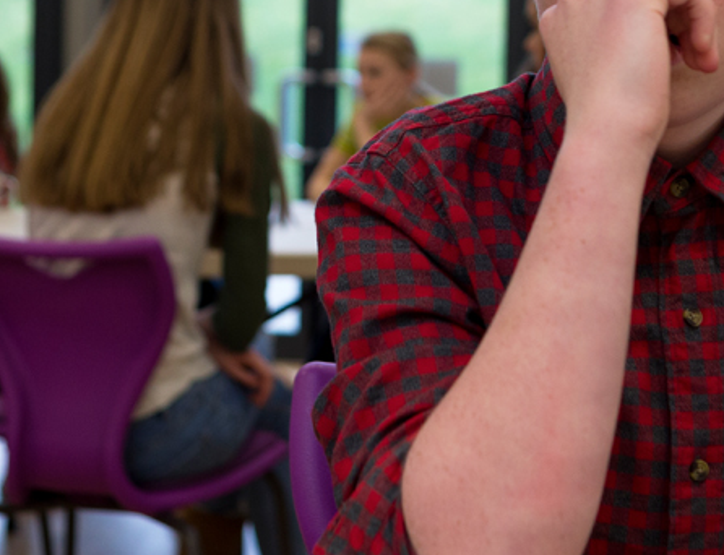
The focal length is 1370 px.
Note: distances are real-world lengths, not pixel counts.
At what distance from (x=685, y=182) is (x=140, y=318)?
1.55 metres

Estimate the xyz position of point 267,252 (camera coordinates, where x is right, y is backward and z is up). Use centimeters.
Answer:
(-18, -262, 5)

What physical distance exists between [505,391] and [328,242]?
0.22 meters

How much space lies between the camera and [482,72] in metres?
6.15

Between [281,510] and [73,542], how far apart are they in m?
0.49

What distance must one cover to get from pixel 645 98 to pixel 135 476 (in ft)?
6.05

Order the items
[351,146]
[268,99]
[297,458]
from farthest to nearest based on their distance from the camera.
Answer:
[268,99] → [351,146] → [297,458]

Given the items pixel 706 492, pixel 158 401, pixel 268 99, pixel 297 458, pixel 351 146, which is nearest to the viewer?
pixel 706 492

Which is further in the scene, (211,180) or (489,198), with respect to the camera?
(211,180)

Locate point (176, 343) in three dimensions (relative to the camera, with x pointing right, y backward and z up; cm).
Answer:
(-34, -254, -12)

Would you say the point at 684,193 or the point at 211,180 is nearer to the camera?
the point at 684,193

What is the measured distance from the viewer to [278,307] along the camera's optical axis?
3.09 m

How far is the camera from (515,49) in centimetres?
605

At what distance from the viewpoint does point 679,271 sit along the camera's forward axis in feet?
3.19

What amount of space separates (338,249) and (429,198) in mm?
74

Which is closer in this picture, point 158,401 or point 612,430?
point 612,430

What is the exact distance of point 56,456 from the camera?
2443mm

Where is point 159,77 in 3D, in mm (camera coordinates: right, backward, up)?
(-380, -2572, 378)

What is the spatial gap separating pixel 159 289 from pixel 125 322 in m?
0.10

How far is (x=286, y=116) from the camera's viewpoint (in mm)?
6193

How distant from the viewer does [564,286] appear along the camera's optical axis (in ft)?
2.57

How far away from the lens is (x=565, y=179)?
2.65 ft

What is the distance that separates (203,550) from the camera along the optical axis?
9.93 feet
